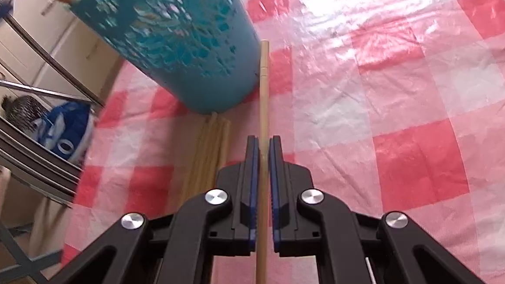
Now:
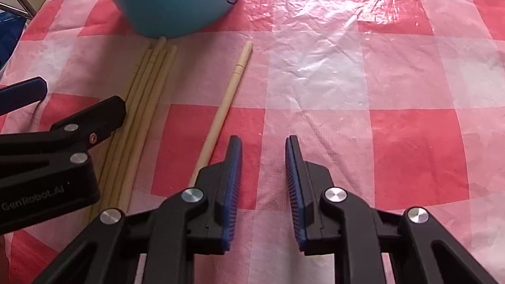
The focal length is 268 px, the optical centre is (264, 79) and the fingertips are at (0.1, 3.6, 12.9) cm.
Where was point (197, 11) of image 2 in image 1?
[233, 88]
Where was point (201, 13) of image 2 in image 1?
[237, 88]
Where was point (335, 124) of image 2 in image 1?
[346, 153]
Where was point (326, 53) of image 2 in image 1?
[336, 100]
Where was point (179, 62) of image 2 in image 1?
[228, 131]
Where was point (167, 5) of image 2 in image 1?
[210, 90]
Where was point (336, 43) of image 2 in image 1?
[342, 89]
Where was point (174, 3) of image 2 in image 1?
[214, 87]
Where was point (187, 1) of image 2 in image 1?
[224, 84]
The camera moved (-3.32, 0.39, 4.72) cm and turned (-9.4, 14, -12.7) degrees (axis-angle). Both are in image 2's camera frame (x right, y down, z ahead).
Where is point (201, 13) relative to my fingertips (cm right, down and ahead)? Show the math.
Match in image 1: (237, 88)
Lens distortion: too large to triangulate
Depth ≈ 16.5 cm
Right of the camera ≈ -4.1 cm
Down from the camera ≈ -4.3 cm
From the fingertips = (right, down, depth) − fingertips = (-4.1, -4.3, 16.5) − (0.1, 3.6, 12.9) = (-4.2, -7.9, 3.6) cm
Between the fingers? no
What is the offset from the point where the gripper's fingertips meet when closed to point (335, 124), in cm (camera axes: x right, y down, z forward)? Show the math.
Match in image 1: (346, 153)
Lens distortion: small
With the camera's turn undone = (346, 153) rotated by (9.4, -14, 12.7) degrees = (265, 114)
Disparity in x = 265 − 335 = -70 px
Pixels from centre = 265 − 264 = 1 px
Depth = (focal length × move right − pixels from centre × move ahead) ÷ disparity = (268 × (-3.32) − 1 × 4.72) ÷ (-70) = (-889.76 − 4.72) ÷ (-70) = -894.48 ÷ (-70) = 12.8 cm
Right of the camera = (x − centre x) × depth ÷ focal length = (335 − 264) × 12.8 ÷ 268 = 3.4 cm
Down from the camera = (y − centre y) × depth ÷ focal length = (124 − 79) × 12.8 ÷ 268 = 2.1 cm
From the fingertips = (right, down, depth) − fingertips = (3.4, 2.1, 12.8) − (0.1, 3.6, 12.9) = (3.3, -1.5, -0.1) cm
Between the fingers? maybe
